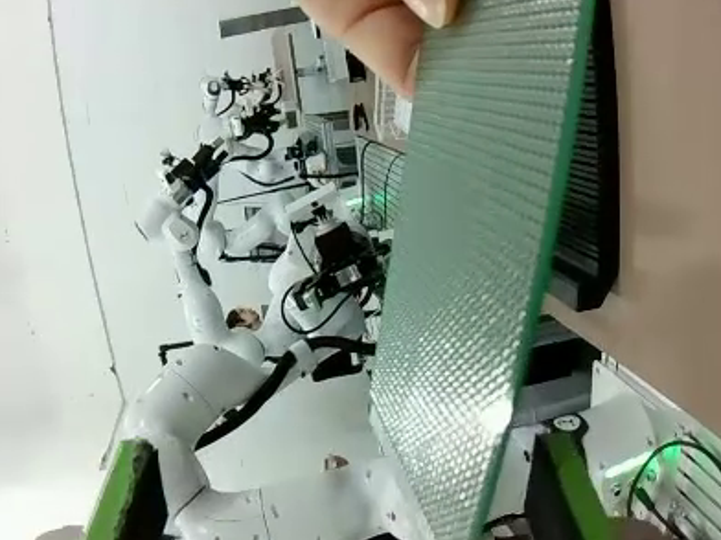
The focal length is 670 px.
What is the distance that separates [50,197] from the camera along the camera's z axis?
4.80 metres

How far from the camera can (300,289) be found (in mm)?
937

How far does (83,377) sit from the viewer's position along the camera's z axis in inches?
209.72

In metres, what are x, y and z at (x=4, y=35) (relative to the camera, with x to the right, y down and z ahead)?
(-2.668, -1.777, 4.278)

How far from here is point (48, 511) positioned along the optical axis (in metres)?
3.99

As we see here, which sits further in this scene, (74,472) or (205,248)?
(74,472)

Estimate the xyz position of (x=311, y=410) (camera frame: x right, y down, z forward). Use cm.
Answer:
(-37.6, 110.4, 510.6)

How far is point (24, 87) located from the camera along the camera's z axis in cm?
445.8

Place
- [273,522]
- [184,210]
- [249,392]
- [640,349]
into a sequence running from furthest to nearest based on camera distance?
[184,210] → [249,392] → [273,522] → [640,349]

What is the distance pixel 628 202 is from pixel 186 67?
4698mm

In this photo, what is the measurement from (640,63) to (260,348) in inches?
27.31

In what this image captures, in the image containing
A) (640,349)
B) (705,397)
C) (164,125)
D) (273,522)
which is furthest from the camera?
(164,125)

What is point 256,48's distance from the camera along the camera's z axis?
4.87 metres

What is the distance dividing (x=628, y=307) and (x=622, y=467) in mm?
308

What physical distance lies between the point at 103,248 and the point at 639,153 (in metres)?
5.05

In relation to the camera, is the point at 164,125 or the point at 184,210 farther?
the point at 164,125

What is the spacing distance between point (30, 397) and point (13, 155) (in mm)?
2120

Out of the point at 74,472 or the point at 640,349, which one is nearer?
the point at 640,349

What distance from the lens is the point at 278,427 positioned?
4.93 meters

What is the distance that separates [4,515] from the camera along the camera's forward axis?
3.89 metres

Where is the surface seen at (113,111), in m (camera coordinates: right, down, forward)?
(-1.884, -1.221, 4.726)

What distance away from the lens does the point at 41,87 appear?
4.49m

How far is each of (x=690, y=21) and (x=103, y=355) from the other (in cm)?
553.3
